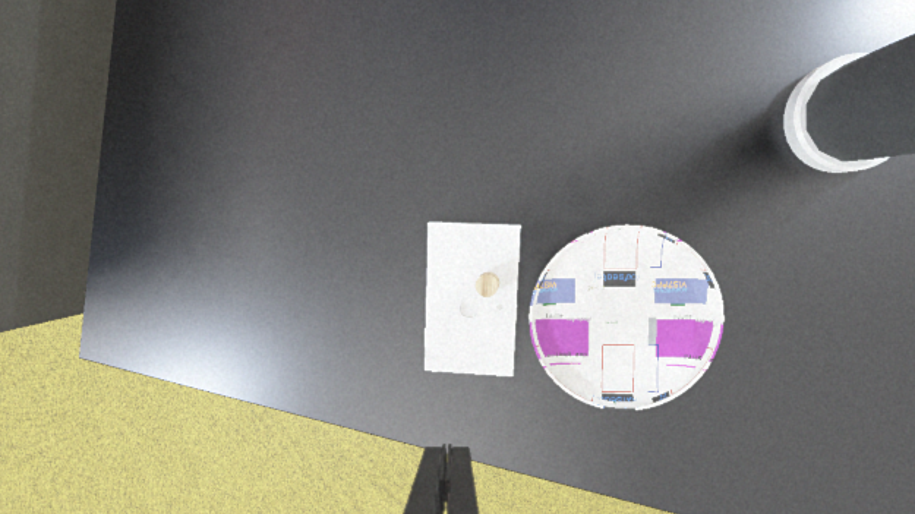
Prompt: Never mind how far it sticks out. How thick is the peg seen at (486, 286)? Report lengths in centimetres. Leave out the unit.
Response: 2.0

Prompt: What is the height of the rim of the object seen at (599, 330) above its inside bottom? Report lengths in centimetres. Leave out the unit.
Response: 1.4

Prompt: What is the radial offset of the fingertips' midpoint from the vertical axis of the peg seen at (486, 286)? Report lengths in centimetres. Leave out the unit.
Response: 2.5

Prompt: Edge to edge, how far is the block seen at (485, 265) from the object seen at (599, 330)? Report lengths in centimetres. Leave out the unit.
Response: 1.2

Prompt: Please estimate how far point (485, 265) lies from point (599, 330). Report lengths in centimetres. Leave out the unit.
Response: 11.8

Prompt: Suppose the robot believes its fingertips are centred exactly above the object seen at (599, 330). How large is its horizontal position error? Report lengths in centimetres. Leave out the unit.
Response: 11.2

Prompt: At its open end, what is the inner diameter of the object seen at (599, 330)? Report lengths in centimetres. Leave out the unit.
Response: 15.9

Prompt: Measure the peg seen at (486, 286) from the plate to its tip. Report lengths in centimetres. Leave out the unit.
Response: 2.3

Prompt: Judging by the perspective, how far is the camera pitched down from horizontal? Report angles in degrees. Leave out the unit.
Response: 81

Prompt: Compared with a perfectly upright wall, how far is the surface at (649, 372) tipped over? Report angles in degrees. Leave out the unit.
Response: 90

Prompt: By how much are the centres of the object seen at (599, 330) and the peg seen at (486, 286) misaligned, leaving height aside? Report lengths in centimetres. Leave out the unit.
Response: 12.2

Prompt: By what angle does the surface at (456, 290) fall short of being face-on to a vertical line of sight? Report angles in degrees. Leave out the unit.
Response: 0

